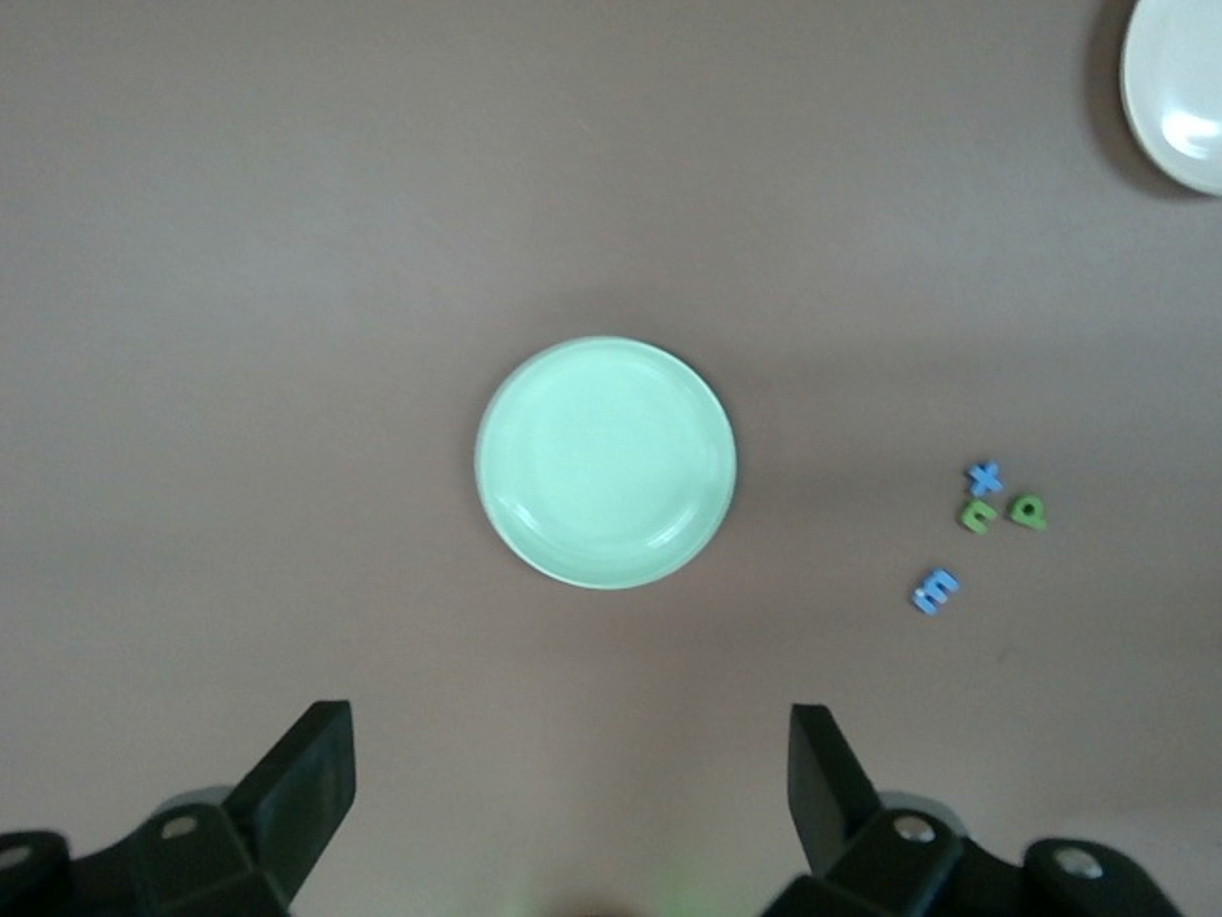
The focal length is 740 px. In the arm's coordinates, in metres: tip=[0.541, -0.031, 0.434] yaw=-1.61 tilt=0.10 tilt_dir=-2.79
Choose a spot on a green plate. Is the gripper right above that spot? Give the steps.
Green plate: pixel (604, 449)
Where the gripper would land: (583, 447)
Gap right in the picture ≈ 0.017 m
Gap up in the picture ≈ -0.003 m
Picture right, in the arm's axes = (cos(yaw), sin(yaw)) = (cos(-1.61), sin(-1.61)) = (-0.039, -0.999)
Picture up, in the arm's axes = (-sin(yaw), cos(yaw)) = (0.999, -0.039)
Move = gap right × picture right + gap up × picture up = 0.017 × (-0.039, -0.999) + (-0.003) × (0.999, -0.039) = (-0.004, -0.017) m
Target = tip + move = (0.541, -0.031) + (-0.004, -0.017) = (0.537, -0.048) m
Length of the move = √((-0.004)² + (-0.017)²) = 0.017 m
Lined up (within 0.02 m)? 0.017 < 0.02, so yes
